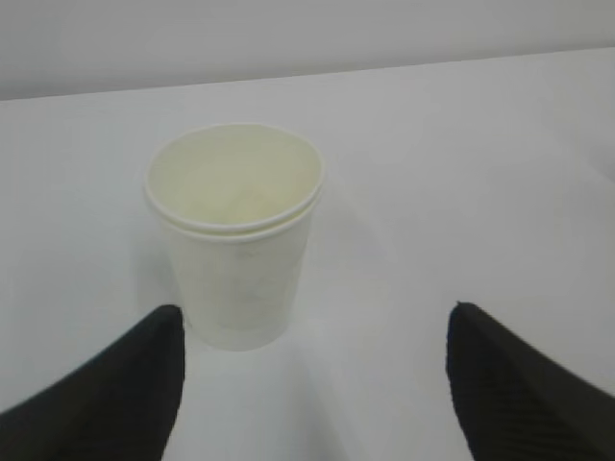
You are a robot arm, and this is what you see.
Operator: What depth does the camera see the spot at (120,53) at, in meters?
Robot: Around 0.408 m
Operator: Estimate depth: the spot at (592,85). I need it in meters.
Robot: Around 0.502 m
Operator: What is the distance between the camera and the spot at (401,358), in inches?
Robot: Around 8.6 in
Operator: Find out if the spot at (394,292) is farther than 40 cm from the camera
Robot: No
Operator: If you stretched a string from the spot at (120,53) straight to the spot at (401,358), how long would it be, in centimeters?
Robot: Around 34.5 cm
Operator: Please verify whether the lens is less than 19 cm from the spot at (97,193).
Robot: No
